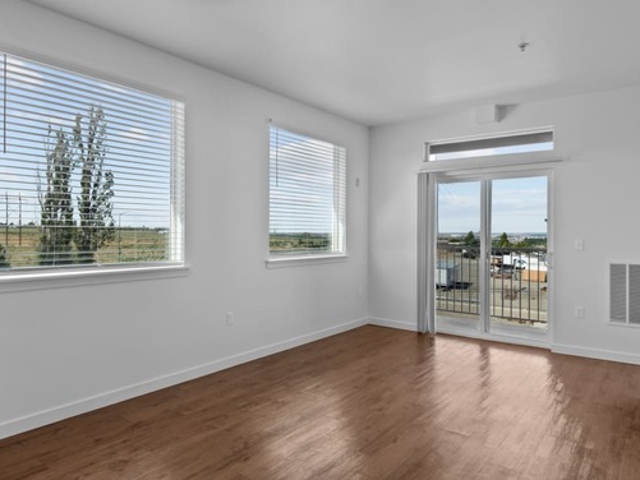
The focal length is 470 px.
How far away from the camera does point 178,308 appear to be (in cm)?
389

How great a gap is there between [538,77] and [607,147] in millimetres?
1145

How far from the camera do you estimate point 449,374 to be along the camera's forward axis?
4.29m

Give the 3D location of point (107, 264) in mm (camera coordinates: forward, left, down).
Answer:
(3431, 1598, 187)

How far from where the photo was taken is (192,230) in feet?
13.1

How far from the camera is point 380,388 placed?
12.7 ft

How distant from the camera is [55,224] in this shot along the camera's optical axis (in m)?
3.11

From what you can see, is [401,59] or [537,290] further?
[537,290]

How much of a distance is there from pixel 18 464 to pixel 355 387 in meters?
2.40

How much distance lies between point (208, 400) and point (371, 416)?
123 centimetres

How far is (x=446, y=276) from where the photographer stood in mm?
6022

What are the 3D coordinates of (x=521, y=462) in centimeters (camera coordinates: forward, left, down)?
(270, -113, 125)

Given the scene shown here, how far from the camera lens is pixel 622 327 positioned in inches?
191

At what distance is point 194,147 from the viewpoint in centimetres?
401

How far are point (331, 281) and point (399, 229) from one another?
1214mm

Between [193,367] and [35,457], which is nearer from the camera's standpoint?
[35,457]

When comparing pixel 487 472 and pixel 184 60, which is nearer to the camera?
pixel 487 472

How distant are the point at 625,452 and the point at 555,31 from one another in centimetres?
283

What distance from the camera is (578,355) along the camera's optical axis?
507cm

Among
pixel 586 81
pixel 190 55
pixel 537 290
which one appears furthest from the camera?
pixel 537 290

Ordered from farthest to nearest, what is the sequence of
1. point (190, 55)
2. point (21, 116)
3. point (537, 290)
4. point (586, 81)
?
1. point (537, 290)
2. point (586, 81)
3. point (190, 55)
4. point (21, 116)

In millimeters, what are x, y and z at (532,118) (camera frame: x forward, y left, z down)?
(5291, -2349, -1360)

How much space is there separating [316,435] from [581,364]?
10.3 ft
